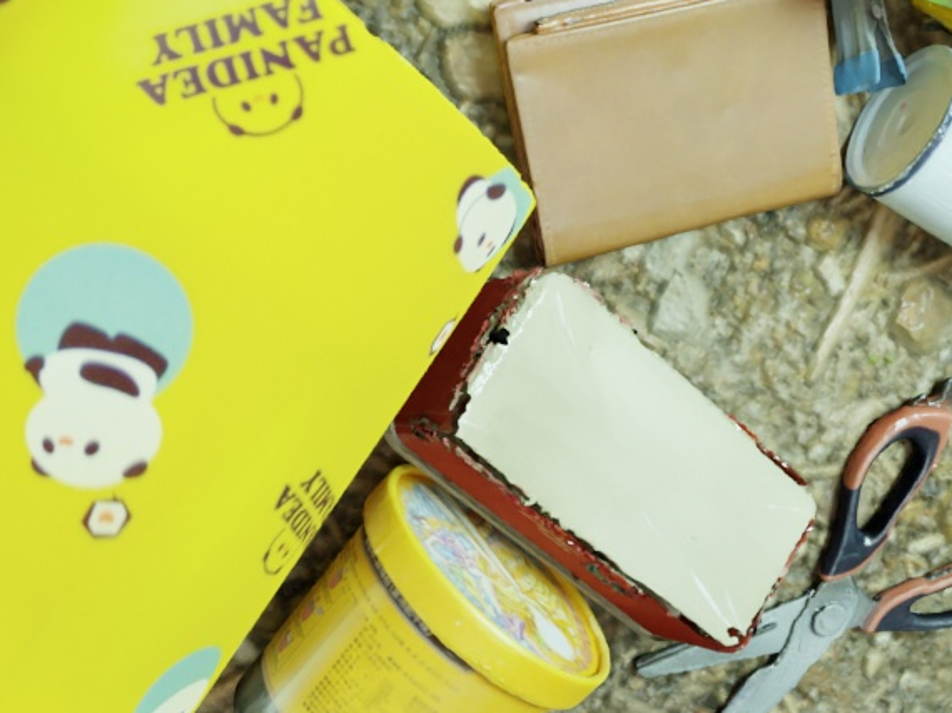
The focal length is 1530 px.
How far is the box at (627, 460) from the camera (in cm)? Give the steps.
Edges: (452, 332), (780, 580)
Physical size ≈ 16.5 cm
Size in the image = √((780 − 452)² + (580 − 332)²) = 411 px
Depth = focal length × physical size / size in the image = 1530 × 16.5 / 411 = 61.4 cm
